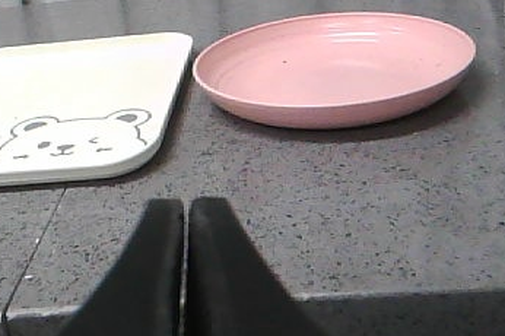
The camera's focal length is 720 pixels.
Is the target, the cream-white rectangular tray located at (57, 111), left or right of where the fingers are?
Left.
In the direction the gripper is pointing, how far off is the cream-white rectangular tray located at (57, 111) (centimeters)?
About 40.6 cm.
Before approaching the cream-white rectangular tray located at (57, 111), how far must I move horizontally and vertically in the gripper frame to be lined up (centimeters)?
Left: 9.4 cm, then down: 15.8 cm.
